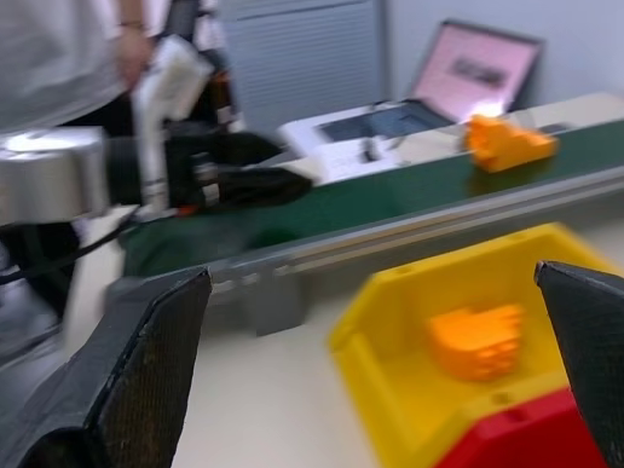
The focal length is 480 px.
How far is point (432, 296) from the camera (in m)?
0.313
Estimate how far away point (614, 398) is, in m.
0.076
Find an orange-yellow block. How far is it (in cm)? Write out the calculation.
Position in the image: (498, 145)
Edges: (466, 136), (536, 159)
Span in the image = sqrt((536 - 466)**2 + (159 - 136)**2) = 74 px
Real span ~ 6.7 cm
Distance from the camera = focal length * real span / span in the image = 480 * 6.7 / 74 = 43.5 cm
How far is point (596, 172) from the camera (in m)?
0.402
